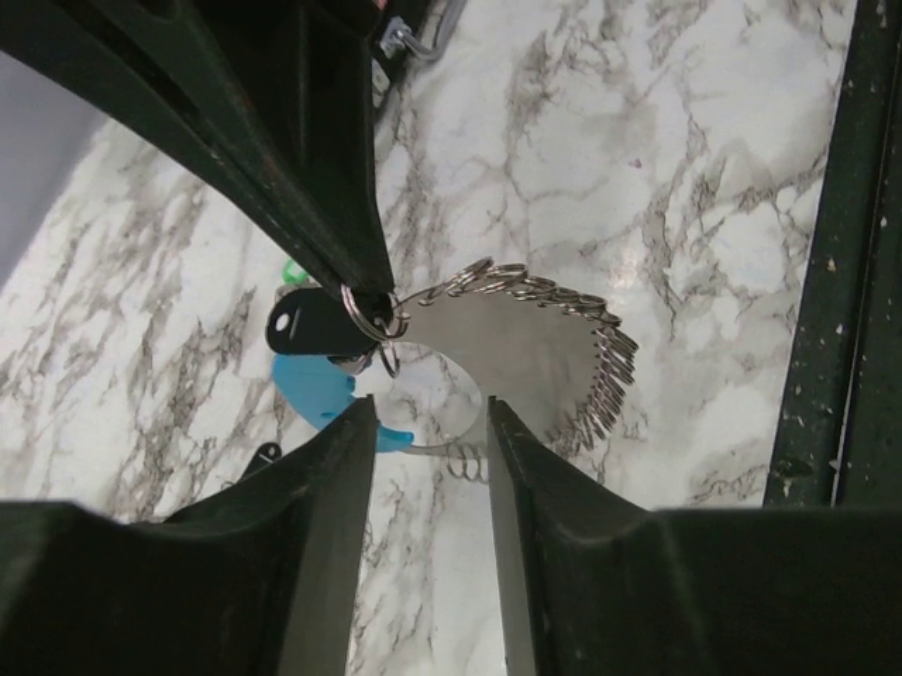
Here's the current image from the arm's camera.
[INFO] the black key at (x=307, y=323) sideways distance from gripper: Left 4 cm
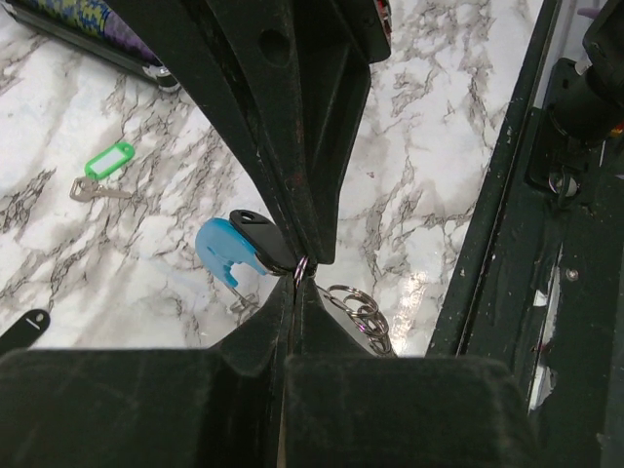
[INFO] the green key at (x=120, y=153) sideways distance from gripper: Left 18 cm
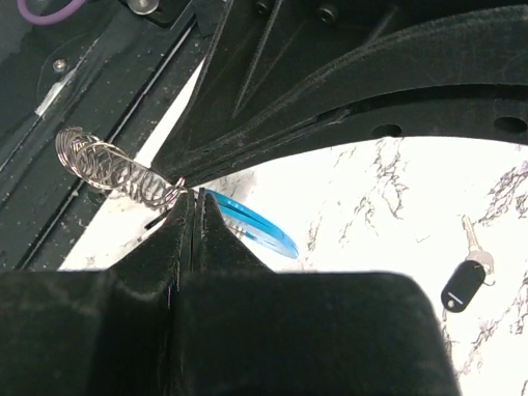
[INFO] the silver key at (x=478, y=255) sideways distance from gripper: Right 24 cm
